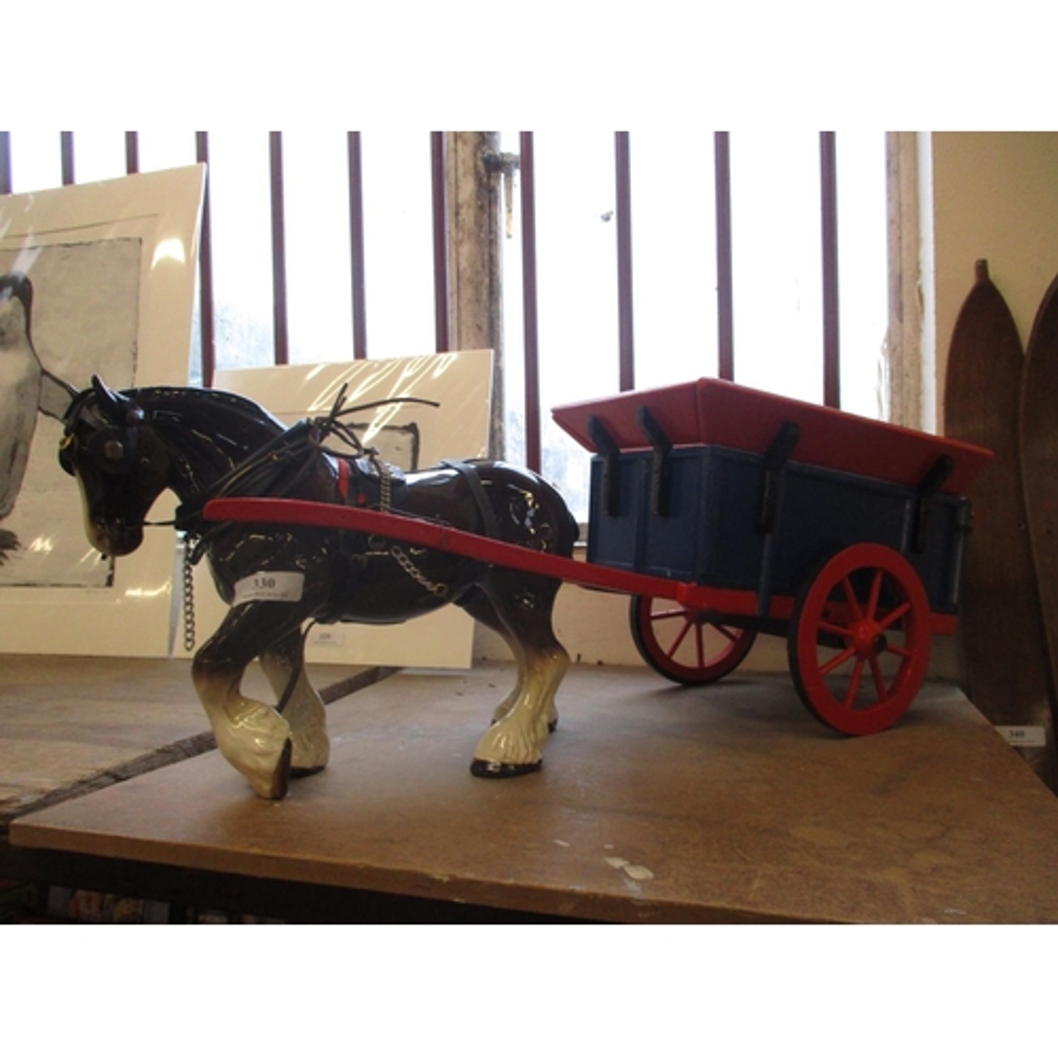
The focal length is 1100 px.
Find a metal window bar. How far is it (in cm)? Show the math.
Location: (527, 301)
Edge pixels: (527, 132), (532, 466)
Size in the image = sqrt((532 - 527)^2 + (466 - 132)^2) = 334 px
True size: about 31.9 cm
Distance = focal length * true size / size in the image = 1100 * 31.9 / 334 = 105.1 cm
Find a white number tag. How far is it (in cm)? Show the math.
Location: (269, 589)
Edge pixels: (235, 593), (303, 585)
Size in the image = sqrt((303 - 235)^2 + (593 - 585)^2) = 68 px
True size: about 3.5 cm
Distance = focal length * true size / size in the image = 1100 * 3.5 / 68 = 56.6 cm
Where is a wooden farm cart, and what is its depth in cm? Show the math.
Location: (748, 538)
Edge pixels: (208, 506), (957, 570)
Size in the image = sqrt((957 - 208)^2 + (570 - 506)^2) = 752 px
True size: about 47.8 cm
Distance = focal length * true size / size in the image = 1100 * 47.8 / 752 = 69.9 cm
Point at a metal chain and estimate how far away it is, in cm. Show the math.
Location: (396, 546)
Edge pixels: (371, 458), (439, 597)
Size in the image = sqrt((439 - 371)^2 + (597 - 458)^2) = 155 px
True size: about 8.6 cm
Distance = focal length * true size / size in the image = 1100 * 8.6 / 155 = 61.0 cm
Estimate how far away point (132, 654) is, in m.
0.934
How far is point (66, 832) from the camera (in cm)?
53.5
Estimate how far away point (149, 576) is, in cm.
93.8
